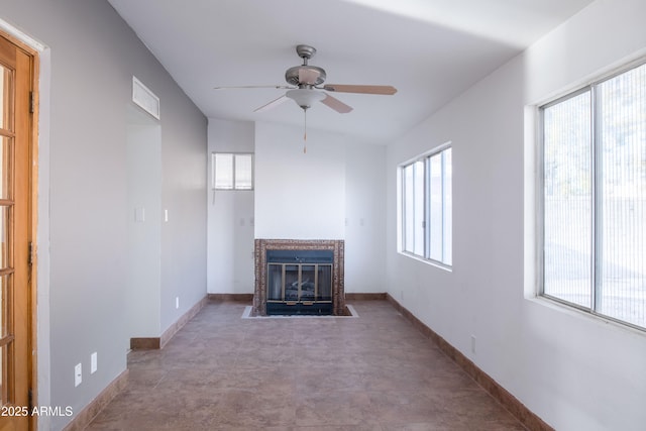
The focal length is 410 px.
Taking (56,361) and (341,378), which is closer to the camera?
(56,361)

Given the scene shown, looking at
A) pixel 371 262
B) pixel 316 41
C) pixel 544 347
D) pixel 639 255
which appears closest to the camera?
pixel 639 255

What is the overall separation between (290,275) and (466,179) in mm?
3081

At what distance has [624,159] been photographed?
196 cm

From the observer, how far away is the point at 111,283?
2840 millimetres

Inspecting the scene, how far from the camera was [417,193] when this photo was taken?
518 cm

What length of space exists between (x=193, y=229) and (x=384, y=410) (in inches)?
134

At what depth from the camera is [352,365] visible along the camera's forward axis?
3.56 metres

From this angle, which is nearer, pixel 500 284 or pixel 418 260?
pixel 500 284

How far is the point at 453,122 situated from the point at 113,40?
286cm

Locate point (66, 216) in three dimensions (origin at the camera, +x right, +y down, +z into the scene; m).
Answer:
(-1.44, 0.01, 2.27)

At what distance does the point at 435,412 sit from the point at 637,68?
7.50 ft

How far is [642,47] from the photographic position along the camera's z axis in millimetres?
1760

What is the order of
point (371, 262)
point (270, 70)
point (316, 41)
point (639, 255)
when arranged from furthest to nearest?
point (371, 262), point (270, 70), point (316, 41), point (639, 255)

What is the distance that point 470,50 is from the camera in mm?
2727

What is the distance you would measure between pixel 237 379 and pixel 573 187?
2.74 m

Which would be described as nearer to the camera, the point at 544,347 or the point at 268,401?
the point at 544,347

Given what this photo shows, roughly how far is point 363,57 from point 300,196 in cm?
300

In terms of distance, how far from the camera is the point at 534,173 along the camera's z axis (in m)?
2.64

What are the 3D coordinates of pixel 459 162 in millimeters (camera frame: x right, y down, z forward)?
(1225, -479, 3639)

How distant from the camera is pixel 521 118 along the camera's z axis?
2.66 meters

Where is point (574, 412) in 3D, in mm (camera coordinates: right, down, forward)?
(1328, 1038, 2143)

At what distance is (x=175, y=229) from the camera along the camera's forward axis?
14.4ft
